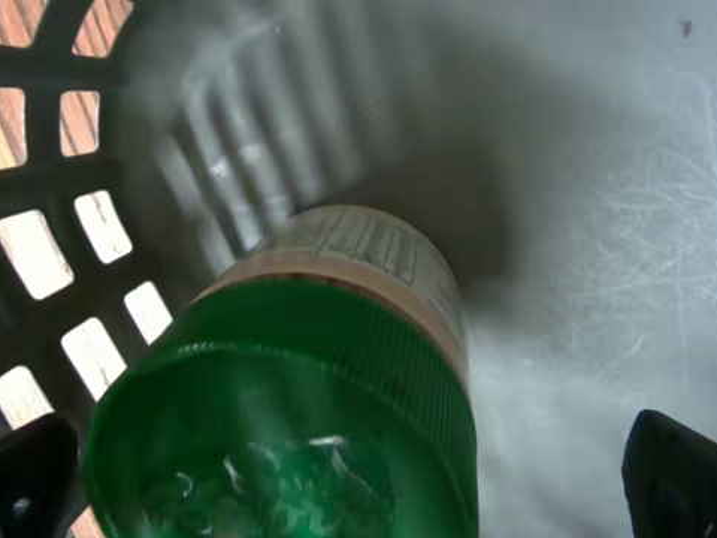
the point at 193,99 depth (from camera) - 5 inches
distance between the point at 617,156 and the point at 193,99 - 5 inches
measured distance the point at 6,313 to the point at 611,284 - 6 inches
